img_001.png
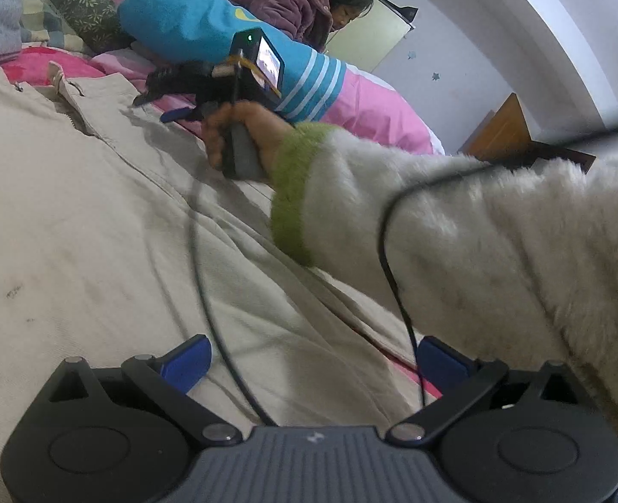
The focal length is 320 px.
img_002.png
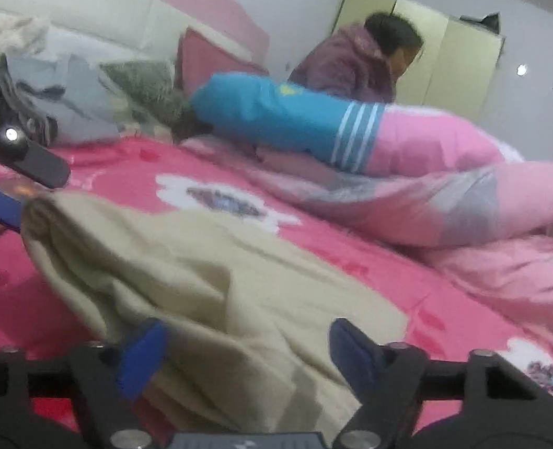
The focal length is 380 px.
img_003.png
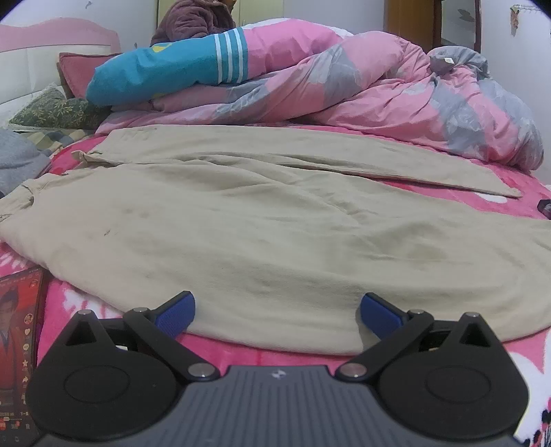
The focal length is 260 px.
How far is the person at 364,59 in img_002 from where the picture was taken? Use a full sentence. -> The camera depth at the person at 364,59 in img_002 is 1117 millimetres.
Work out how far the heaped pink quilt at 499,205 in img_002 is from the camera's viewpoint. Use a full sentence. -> The camera sees the heaped pink quilt at 499,205 in img_002 at a depth of 707 millimetres.
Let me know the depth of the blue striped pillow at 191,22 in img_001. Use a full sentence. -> Along the camera's viewing axis, the blue striped pillow at 191,22 in img_001 is 409 millimetres out.
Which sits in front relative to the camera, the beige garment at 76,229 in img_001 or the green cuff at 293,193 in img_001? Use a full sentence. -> Out of the beige garment at 76,229 in img_001 and the green cuff at 293,193 in img_001, closest to the camera is the beige garment.
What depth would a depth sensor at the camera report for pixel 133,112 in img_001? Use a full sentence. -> The distance from the camera to pixel 133,112 in img_001 comes out to 311 millimetres.
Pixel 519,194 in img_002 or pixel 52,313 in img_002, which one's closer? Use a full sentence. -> Weighing pixel 52,313 in img_002 against pixel 519,194 in img_002 for camera distance, the nearer is pixel 52,313 in img_002.
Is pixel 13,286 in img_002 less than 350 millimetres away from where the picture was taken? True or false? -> True
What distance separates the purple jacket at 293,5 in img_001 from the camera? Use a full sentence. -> The purple jacket at 293,5 in img_001 appears at a camera distance of 696 millimetres.
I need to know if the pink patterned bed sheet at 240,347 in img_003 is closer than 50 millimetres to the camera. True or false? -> False
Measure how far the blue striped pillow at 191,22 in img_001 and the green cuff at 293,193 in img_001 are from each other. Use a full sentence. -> A straight line from the blue striped pillow at 191,22 in img_001 to the green cuff at 293,193 in img_001 would be 420 millimetres long.
